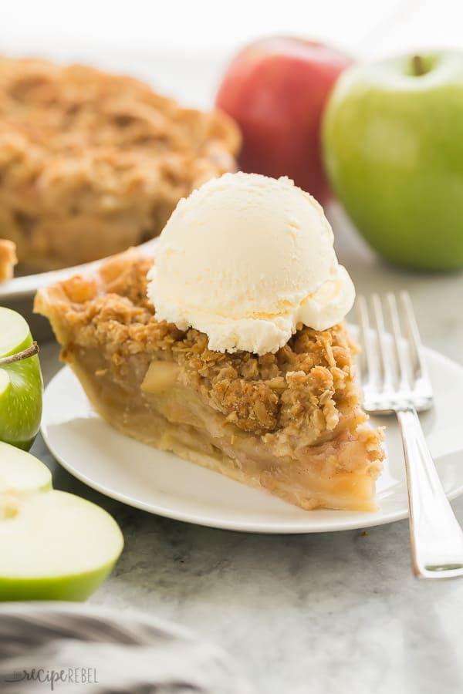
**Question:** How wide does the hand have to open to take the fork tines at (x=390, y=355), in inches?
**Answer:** It measures about 0.8in.

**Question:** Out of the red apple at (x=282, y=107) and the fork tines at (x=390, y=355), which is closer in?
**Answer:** The fork tines is nearer the lens.

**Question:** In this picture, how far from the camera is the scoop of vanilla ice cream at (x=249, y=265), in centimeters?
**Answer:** About 39.9cm from the camera.

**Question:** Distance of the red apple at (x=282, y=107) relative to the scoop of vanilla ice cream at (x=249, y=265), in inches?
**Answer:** Around 8.9in.

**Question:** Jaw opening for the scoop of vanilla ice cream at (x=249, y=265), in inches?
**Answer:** Roughly 2.2in.

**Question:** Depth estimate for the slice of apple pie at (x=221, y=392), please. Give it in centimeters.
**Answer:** The camera is 39.4cm from the slice of apple pie at (x=221, y=392).

